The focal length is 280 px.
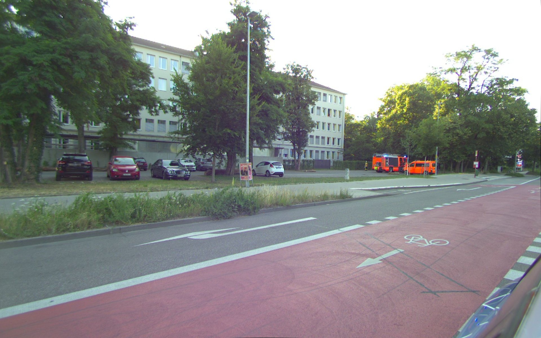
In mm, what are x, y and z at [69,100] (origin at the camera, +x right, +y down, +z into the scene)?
(-8636, -2731, 12230)

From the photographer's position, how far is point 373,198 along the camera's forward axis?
12.9 meters

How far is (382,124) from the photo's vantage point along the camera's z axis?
7465 centimetres

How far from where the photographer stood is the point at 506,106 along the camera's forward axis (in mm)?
45204

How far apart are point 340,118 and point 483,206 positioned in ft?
194

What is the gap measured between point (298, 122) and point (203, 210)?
3625 centimetres

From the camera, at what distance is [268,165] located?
25.6 meters

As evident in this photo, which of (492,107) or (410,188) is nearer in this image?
(410,188)

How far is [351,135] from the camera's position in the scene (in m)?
74.9

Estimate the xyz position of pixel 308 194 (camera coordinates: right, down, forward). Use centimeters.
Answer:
(172, 113, 1143)

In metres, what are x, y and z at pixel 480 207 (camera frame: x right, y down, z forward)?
(7.64, 1.45, 10.02)

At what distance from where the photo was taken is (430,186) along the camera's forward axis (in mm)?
20094

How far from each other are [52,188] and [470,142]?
56.5 meters

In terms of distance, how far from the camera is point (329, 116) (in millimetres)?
65280

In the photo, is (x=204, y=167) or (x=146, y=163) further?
(x=204, y=167)

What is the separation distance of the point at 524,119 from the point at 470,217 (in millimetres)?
49796

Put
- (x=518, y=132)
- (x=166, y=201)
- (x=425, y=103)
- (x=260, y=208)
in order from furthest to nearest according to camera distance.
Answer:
(x=425, y=103)
(x=518, y=132)
(x=260, y=208)
(x=166, y=201)

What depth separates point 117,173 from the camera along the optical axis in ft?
58.3

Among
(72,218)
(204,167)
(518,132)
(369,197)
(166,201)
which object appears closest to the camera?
(72,218)

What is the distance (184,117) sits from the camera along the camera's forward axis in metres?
17.0

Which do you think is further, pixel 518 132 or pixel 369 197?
pixel 518 132

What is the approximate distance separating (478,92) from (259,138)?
1734 inches

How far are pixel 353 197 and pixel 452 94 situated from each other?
49.5m
